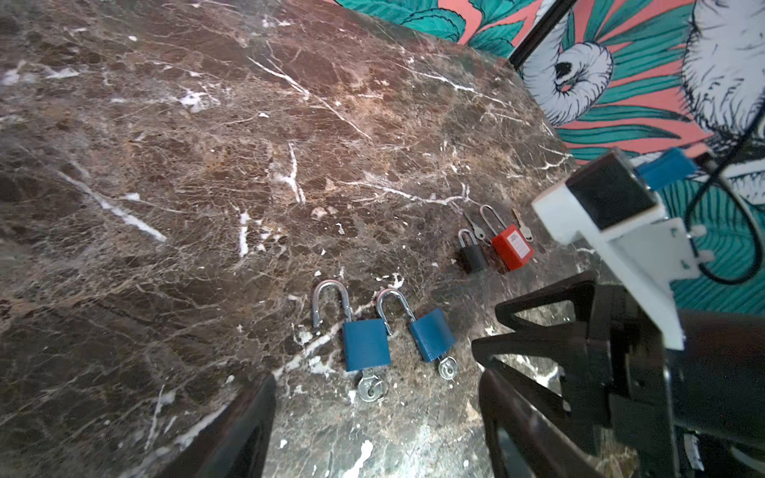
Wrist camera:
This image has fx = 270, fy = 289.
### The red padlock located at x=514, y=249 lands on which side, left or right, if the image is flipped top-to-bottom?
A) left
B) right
B) right

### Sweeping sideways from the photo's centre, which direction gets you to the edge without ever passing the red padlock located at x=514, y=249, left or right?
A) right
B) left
B) left

